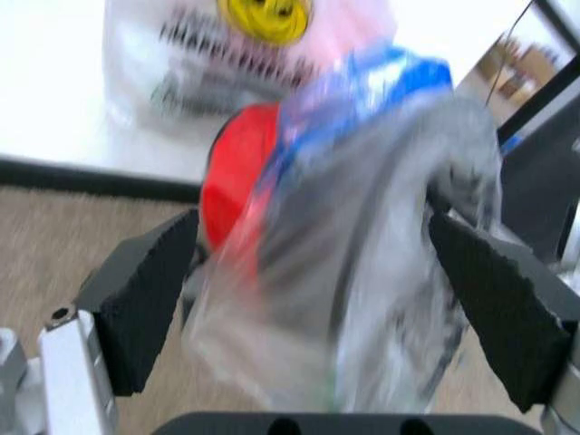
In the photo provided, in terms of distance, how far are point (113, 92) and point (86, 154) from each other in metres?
0.15

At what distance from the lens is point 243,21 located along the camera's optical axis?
1.195 feet

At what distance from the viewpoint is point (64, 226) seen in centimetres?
48.6

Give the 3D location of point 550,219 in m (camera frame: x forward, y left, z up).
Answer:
(0.620, -0.559, -0.001)

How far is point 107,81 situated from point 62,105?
0.10 m

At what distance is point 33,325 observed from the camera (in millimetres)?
412

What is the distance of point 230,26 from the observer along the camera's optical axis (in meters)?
0.36

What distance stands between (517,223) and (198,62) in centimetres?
71.6

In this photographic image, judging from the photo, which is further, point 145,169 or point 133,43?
point 145,169

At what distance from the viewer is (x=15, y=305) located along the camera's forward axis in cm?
41.1

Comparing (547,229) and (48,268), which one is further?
(547,229)

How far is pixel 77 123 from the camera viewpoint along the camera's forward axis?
1.413 feet

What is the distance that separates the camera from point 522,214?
65.5 cm

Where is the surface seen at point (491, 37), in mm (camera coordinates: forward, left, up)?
(583, -407, 271)

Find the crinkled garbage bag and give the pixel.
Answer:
(381, 226)

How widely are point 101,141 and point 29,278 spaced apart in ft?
0.60

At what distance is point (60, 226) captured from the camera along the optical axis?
0.48 metres

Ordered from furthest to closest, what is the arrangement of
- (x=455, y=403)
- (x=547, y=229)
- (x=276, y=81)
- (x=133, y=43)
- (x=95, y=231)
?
(x=455, y=403) → (x=547, y=229) → (x=95, y=231) → (x=276, y=81) → (x=133, y=43)
